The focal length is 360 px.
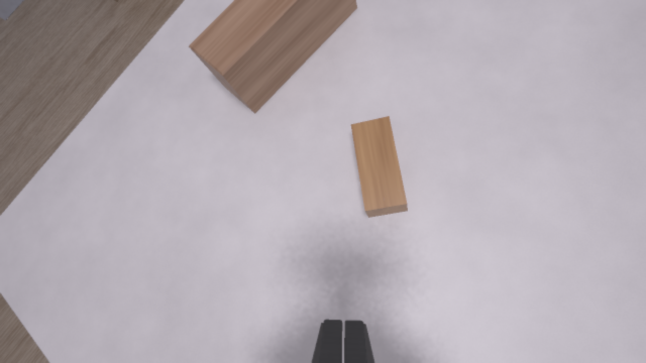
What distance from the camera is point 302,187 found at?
0.941 ft

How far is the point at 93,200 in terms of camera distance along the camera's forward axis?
13.04 inches

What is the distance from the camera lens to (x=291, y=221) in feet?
0.920

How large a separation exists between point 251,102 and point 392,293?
187 mm

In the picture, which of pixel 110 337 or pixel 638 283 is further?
pixel 110 337

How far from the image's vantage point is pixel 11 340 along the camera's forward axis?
1300 mm

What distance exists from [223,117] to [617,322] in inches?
12.50

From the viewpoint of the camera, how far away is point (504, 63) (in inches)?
10.97

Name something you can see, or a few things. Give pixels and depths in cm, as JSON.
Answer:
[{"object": "block", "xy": [379, 167], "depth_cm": 25.4}]

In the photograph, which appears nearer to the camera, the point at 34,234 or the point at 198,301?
the point at 198,301

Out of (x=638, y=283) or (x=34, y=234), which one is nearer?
(x=638, y=283)

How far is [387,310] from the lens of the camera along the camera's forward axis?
245 millimetres

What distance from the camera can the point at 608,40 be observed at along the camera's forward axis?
0.265m

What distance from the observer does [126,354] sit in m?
0.279

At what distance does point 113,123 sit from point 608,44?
423 mm

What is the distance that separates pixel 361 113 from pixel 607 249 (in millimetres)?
188

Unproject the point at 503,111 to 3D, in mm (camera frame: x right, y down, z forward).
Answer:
(133, -52, 268)

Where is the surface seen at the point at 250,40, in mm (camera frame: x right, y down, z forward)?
(-53, -103, 265)
